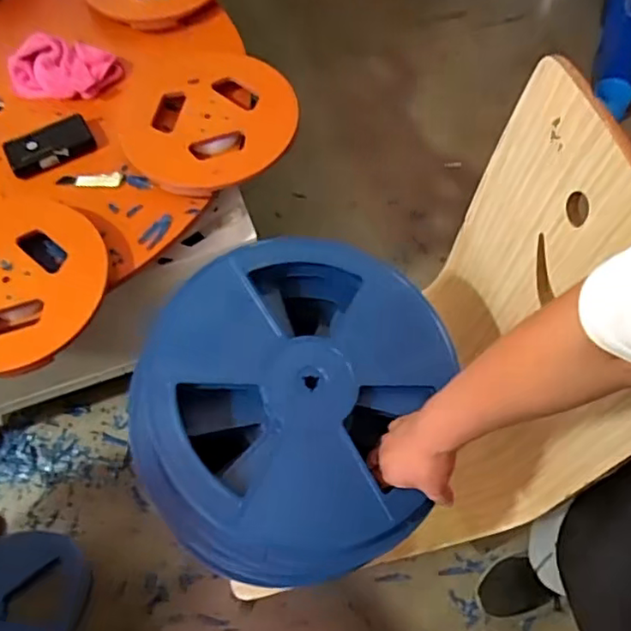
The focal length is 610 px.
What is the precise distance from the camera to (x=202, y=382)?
0.599 metres

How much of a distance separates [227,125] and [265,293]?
39.6 cm

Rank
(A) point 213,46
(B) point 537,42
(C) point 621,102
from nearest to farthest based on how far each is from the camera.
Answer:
(A) point 213,46 < (C) point 621,102 < (B) point 537,42

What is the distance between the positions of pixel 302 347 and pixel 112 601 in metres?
0.765

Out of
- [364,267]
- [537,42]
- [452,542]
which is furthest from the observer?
[537,42]

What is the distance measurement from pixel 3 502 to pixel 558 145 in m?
1.157

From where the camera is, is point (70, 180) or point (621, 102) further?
point (621, 102)

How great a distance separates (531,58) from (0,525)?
1.676 metres

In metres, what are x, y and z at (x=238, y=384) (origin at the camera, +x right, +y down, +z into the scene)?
(-0.077, 0.070, 0.607)

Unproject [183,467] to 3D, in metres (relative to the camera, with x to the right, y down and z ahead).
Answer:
(-0.124, 0.144, 0.565)

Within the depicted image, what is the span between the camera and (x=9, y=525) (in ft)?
3.785

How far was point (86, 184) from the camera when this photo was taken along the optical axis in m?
0.942

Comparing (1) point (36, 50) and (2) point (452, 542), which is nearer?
(2) point (452, 542)

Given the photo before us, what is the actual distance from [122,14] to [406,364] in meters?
0.836

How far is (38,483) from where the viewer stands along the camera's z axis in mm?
1196

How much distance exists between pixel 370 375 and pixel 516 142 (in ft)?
0.946

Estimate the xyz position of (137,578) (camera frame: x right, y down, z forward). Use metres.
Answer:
(-0.335, 0.494, 1.107)

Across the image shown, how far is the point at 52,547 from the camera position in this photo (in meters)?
0.841

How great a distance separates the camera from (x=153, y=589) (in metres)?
1.096

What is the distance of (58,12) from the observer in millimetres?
1076

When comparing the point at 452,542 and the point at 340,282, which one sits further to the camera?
the point at 452,542

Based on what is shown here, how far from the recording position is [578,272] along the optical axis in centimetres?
59.6

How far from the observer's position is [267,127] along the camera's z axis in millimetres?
952
